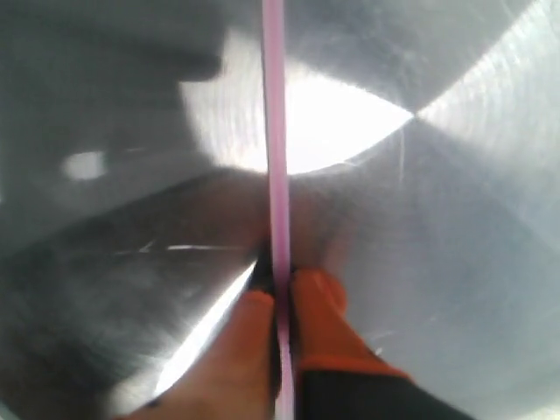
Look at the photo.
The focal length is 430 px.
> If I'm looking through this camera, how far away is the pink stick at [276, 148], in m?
~0.097 meters
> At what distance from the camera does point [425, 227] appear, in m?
~0.106 meters
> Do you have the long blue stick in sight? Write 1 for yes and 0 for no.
0
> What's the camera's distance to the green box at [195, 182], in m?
I can't spot any green box.
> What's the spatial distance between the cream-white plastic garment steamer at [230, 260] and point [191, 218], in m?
This image doesn't seem to have a cream-white plastic garment steamer in it.
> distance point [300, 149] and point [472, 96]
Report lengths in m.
~0.039 meters
